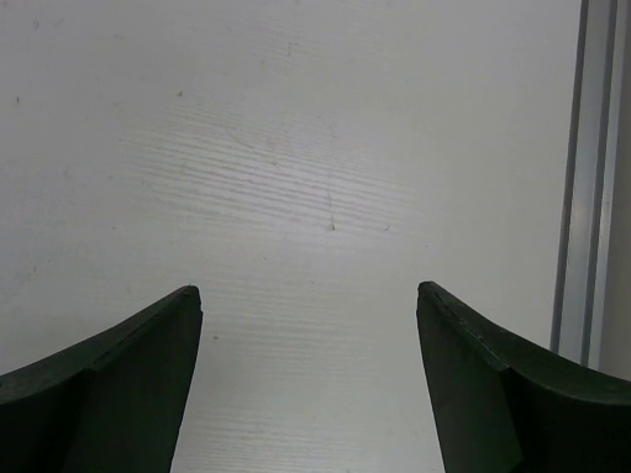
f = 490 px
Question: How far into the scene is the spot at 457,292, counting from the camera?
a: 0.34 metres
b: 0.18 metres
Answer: a

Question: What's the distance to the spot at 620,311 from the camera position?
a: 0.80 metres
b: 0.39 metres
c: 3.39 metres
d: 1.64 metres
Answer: b

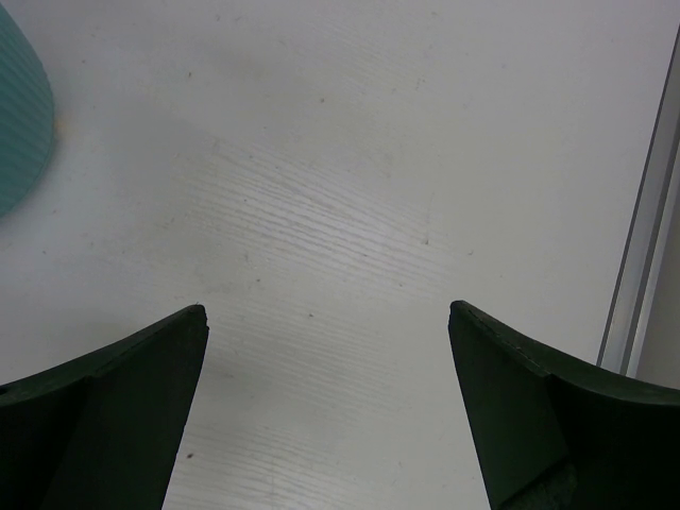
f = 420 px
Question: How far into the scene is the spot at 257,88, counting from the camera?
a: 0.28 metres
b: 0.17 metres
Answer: a

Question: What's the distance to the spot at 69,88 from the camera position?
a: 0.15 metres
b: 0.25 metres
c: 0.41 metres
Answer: b

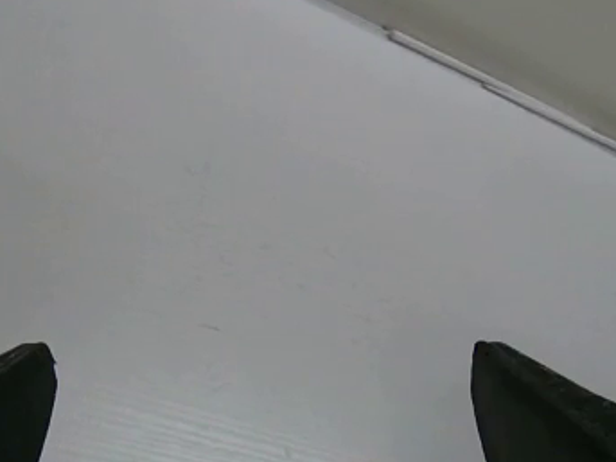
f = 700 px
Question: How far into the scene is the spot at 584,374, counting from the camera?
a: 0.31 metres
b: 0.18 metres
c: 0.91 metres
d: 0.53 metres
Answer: d

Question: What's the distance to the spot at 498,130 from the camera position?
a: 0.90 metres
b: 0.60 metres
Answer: b

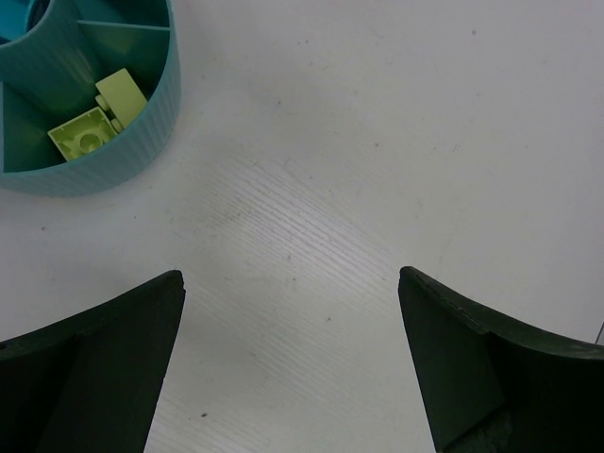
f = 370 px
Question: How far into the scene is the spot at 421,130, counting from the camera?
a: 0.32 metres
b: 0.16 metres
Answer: a

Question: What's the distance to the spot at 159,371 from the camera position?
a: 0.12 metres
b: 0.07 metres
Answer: a

